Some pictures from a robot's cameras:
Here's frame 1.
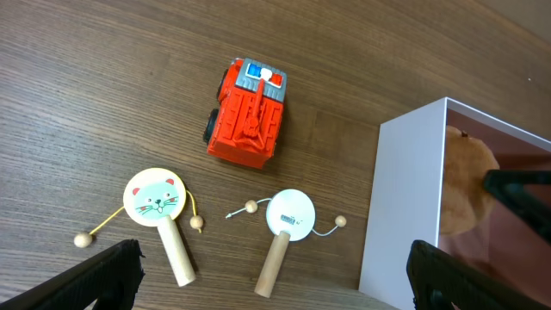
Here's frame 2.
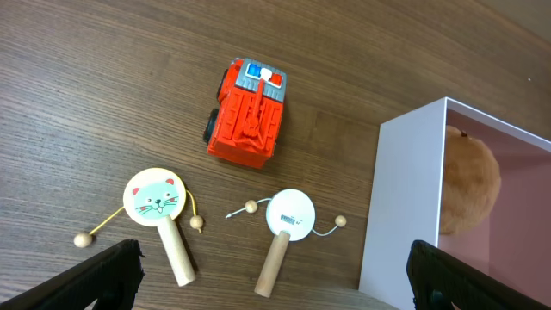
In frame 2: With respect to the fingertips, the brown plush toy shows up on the right side of the frame.
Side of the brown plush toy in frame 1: right.
